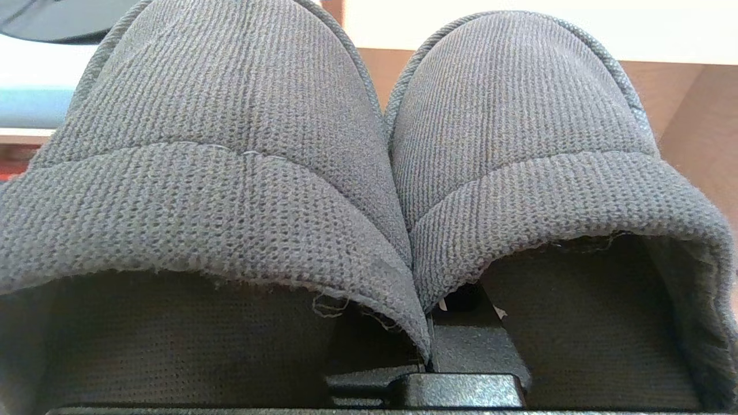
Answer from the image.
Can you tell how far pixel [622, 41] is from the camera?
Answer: 59.6 centimeters.
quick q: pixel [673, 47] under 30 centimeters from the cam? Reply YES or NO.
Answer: NO.
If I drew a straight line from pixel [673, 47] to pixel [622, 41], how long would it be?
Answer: 9.1 centimeters.
